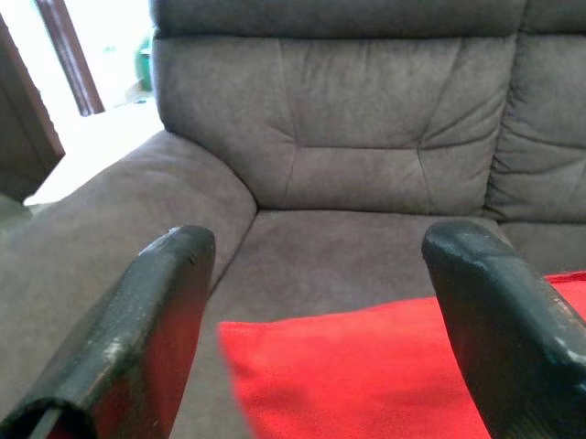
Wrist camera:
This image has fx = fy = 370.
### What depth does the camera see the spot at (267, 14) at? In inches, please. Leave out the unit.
25.7

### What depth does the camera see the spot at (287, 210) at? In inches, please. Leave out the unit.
29.5

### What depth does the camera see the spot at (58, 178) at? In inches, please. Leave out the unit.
43.4

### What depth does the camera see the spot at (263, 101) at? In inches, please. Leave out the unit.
27.1

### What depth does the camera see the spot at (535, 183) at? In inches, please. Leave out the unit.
26.7

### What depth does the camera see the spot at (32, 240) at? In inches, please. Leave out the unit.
18.5

